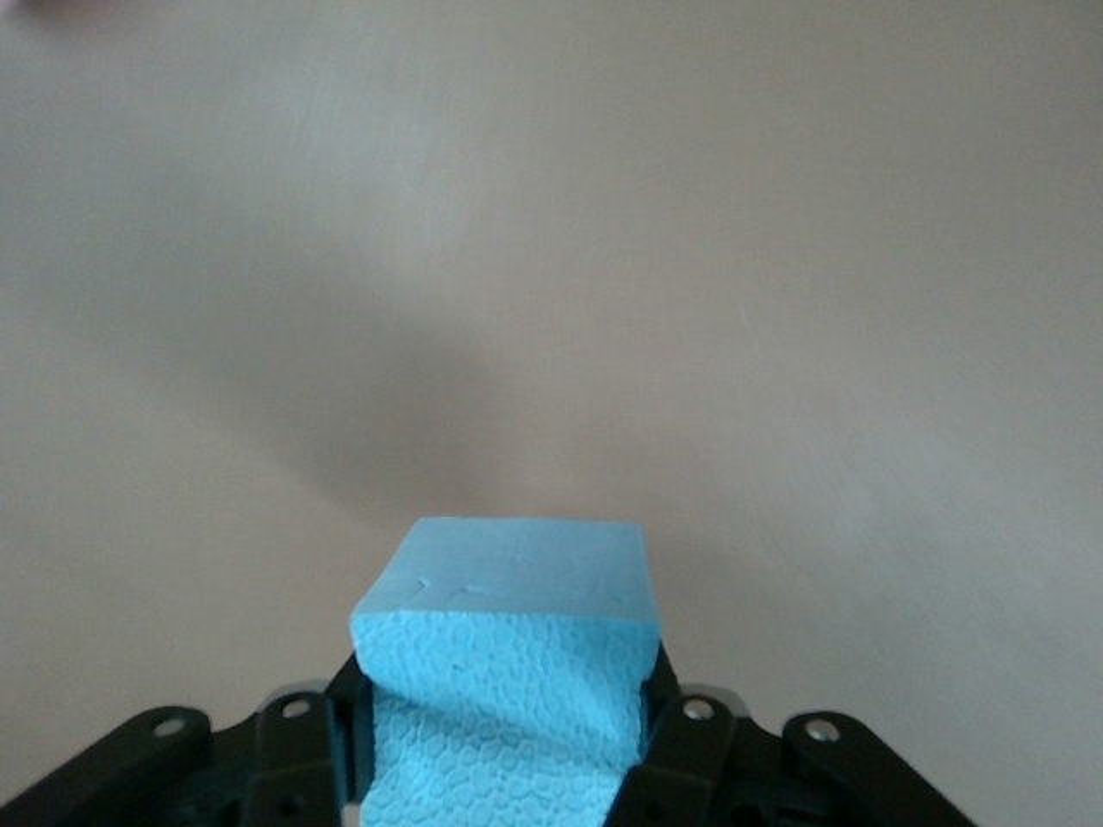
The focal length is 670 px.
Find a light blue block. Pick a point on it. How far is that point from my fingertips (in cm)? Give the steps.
Where the fingertips would meet: pixel (514, 673), depth: about 16.4 cm
Light blue block: pixel (507, 633), depth: about 12.6 cm
Ahead = object depth - fingertip depth = 12.6 - 16.4 = -3.8 cm
Right of the fingertips: about 0.1 cm
Down from the fingertips: about -2.2 cm
Straight-line distance = sqrt(ahead^2 + right^2 + down^2) = sqrt((-3.8)^2 + 0.1^2 + (-2.2)^2) = 4.4 cm
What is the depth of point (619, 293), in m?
0.27
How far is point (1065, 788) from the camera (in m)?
0.29
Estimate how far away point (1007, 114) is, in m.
0.25
